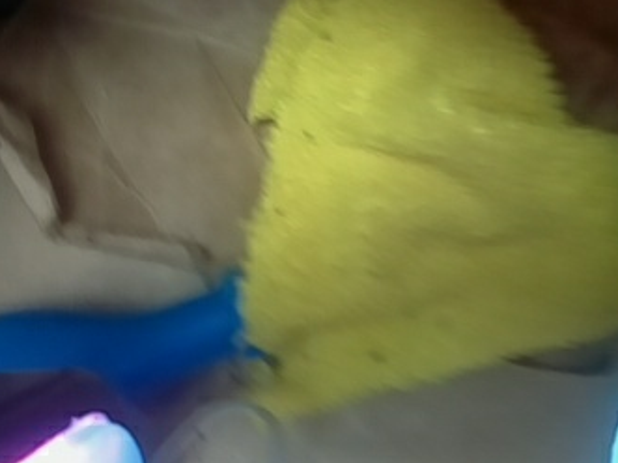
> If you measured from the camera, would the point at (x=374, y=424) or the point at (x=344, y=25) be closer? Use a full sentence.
The point at (x=374, y=424) and the point at (x=344, y=25) differ in depth, and the closer of them is the point at (x=344, y=25).
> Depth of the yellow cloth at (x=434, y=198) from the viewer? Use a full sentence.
The z-distance from the camera to the yellow cloth at (x=434, y=198) is 0.101 metres.
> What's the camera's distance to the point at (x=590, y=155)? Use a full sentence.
The depth of the point at (x=590, y=155) is 0.095 metres.
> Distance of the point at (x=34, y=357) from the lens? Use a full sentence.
The point at (x=34, y=357) is at a depth of 0.108 metres.
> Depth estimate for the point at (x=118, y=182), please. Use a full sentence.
The range from the camera to the point at (x=118, y=182) is 0.130 metres.
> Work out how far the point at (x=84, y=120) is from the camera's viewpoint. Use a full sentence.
The point at (x=84, y=120) lies at roughly 0.132 metres from the camera.
